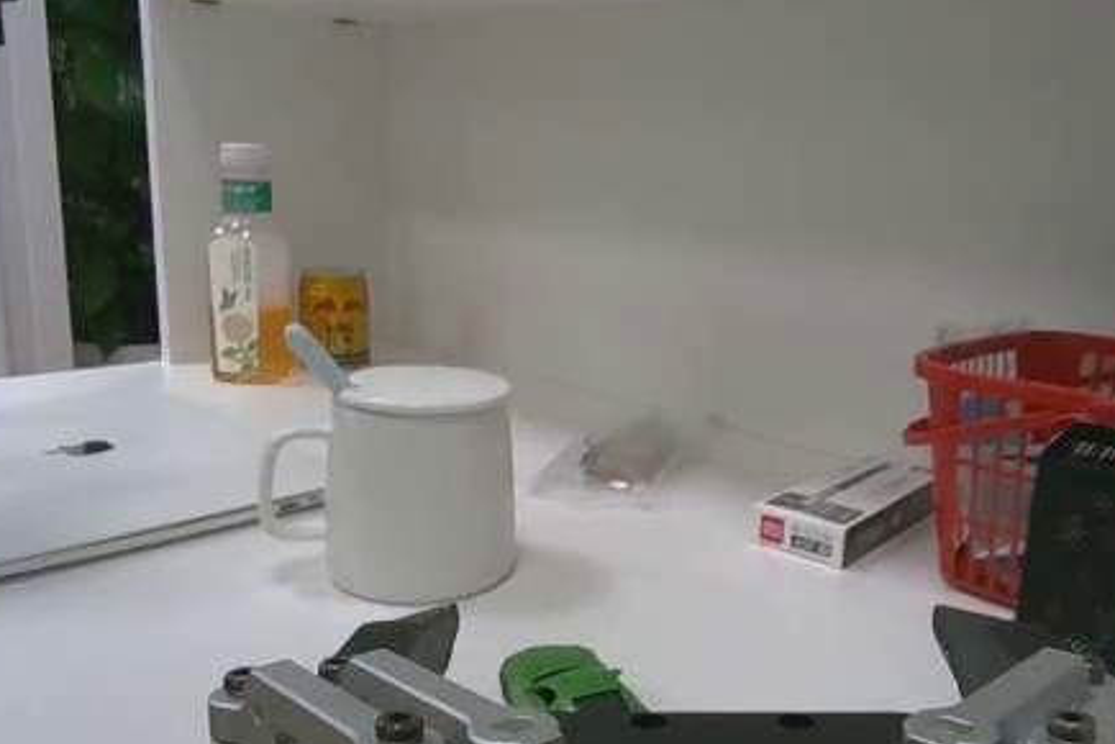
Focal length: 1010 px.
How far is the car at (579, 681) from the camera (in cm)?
37.8
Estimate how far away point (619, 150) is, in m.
0.839
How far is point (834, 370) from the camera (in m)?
0.728
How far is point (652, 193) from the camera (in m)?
0.821
